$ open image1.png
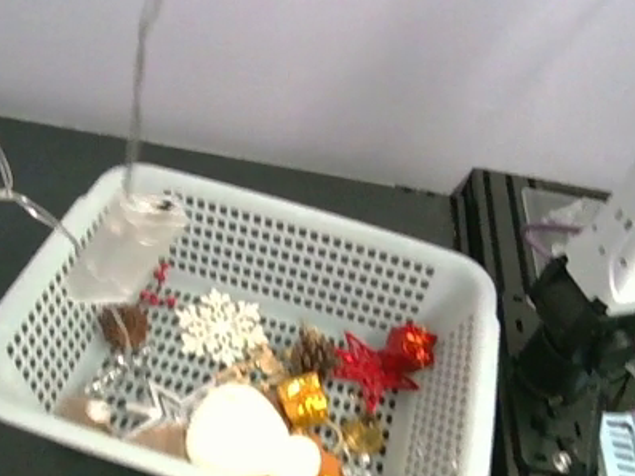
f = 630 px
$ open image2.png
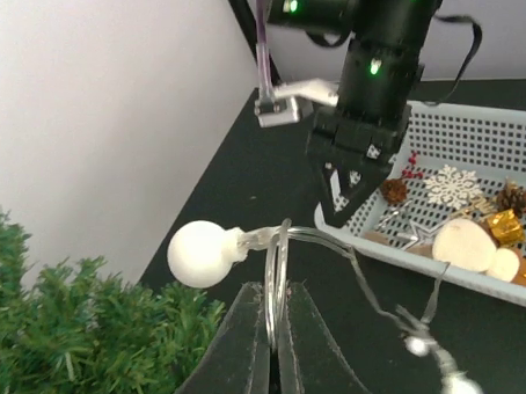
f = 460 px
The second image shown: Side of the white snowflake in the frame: right.
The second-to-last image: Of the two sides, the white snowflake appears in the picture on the left.
